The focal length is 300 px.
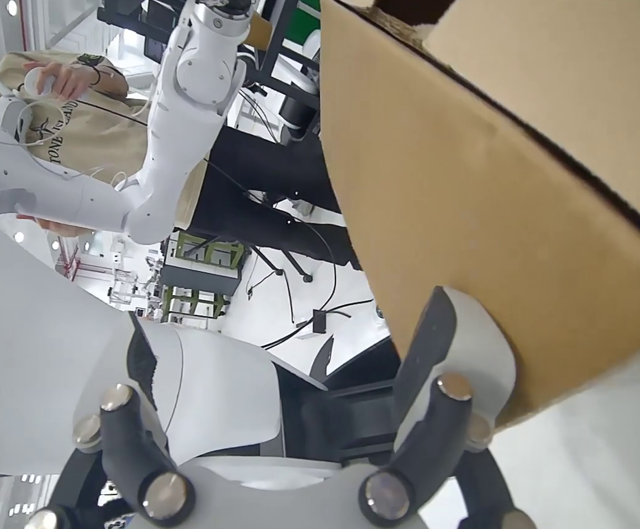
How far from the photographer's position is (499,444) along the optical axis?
0.213m

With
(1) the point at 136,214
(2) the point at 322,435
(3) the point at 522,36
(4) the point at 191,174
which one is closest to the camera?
(3) the point at 522,36

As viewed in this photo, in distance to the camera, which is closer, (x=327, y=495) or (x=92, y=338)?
(x=327, y=495)

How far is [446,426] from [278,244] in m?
0.962

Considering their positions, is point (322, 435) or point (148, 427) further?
point (322, 435)

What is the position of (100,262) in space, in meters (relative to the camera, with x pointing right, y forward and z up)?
(-3.055, 3.833, 0.005)

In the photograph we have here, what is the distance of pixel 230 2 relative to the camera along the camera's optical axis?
1.093 feet

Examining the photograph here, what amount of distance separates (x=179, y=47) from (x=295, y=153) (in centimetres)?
62.9

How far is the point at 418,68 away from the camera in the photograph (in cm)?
11.7

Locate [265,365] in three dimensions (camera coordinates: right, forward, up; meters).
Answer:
(-0.092, 0.485, -0.176)

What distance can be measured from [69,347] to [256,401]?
0.862ft

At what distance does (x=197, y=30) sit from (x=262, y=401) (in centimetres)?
52.0

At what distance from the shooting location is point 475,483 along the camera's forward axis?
0.074 m

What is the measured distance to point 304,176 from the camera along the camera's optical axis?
100.8 centimetres

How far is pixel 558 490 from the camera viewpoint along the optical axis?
175 mm

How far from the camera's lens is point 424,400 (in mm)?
76

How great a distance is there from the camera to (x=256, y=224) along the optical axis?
94.6cm

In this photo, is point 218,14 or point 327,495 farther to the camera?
point 218,14

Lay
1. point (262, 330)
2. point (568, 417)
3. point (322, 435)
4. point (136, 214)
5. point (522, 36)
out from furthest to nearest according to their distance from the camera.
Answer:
point (262, 330) → point (322, 435) → point (136, 214) → point (568, 417) → point (522, 36)

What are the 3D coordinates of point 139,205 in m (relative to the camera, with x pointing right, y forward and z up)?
(-0.322, 0.503, 0.100)

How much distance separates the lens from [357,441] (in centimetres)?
64.1

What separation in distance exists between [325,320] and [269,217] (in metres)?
0.749

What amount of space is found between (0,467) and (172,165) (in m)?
0.435
